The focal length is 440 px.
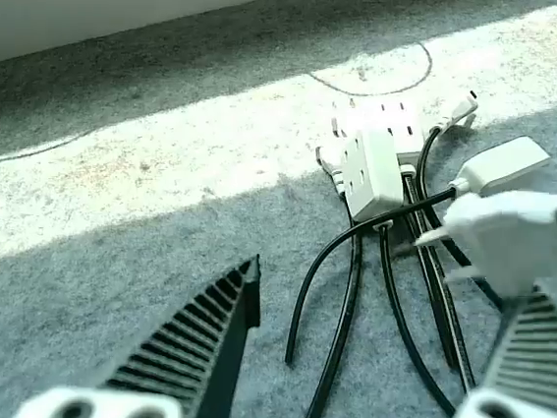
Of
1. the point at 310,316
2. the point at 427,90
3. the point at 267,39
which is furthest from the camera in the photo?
the point at 267,39

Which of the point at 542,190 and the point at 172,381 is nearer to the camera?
the point at 172,381

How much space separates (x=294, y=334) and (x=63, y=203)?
17.1 cm

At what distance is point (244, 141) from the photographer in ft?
0.99

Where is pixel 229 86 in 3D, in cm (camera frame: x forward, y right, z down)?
(34.3, -3.8, -9.6)

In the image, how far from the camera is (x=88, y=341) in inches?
8.62

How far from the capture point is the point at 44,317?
0.754 ft

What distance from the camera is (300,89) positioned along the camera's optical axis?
333 mm

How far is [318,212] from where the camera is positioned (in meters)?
0.26

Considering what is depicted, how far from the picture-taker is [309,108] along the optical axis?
31.8 centimetres

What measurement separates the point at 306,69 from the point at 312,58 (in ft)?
0.05

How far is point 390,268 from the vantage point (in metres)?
0.23

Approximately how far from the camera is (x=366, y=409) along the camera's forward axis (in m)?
0.19

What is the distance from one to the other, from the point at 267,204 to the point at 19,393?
154mm

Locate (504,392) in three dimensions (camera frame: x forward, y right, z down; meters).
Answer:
(0.078, 0.040, 0.032)

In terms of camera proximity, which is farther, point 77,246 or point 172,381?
point 77,246

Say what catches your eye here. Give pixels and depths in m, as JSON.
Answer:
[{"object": "oblong adapter", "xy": [503, 162], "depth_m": 0.242}, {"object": "wider white block", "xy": [386, 118], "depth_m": 0.273}, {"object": "white socket block", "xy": [373, 174], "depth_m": 0.236}]

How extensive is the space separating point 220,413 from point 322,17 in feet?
1.24
